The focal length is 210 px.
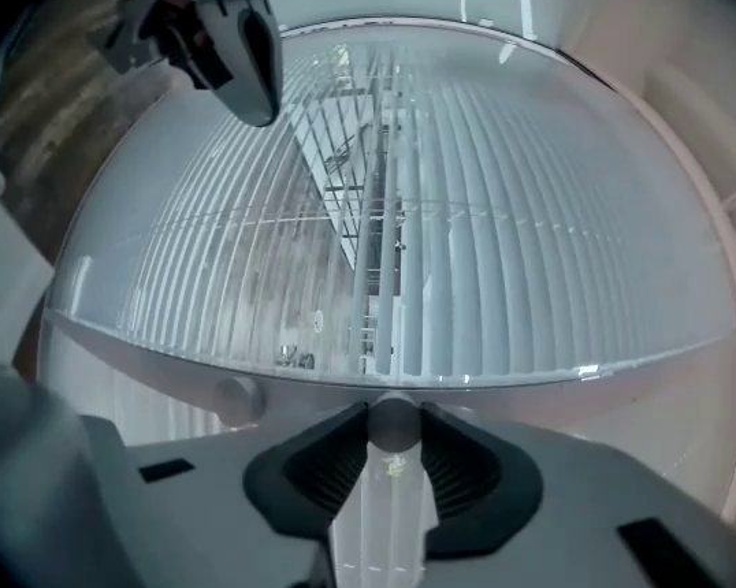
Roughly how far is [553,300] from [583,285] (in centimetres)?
4.9

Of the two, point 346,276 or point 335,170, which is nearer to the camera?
point 346,276

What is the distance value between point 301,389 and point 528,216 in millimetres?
256

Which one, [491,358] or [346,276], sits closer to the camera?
[491,358]

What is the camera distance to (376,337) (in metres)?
0.158

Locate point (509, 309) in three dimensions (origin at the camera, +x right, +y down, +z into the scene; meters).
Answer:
(0.118, 0.012, 0.149)

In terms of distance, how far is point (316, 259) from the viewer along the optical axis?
185 millimetres

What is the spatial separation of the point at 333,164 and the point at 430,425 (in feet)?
0.862

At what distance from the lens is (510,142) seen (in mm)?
206

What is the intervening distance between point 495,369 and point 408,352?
0.235ft

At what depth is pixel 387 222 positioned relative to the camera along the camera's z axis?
187 millimetres

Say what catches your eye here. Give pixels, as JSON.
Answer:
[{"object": "small round knob", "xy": [235, 399]}]

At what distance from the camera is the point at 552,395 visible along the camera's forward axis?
0.324 feet

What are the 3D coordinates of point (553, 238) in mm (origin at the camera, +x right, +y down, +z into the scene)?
(188, -60, 162)

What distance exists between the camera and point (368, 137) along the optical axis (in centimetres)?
22.9

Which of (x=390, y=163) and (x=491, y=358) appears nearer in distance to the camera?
(x=491, y=358)

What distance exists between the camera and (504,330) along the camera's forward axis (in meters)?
0.145

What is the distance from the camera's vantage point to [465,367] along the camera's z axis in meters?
0.141
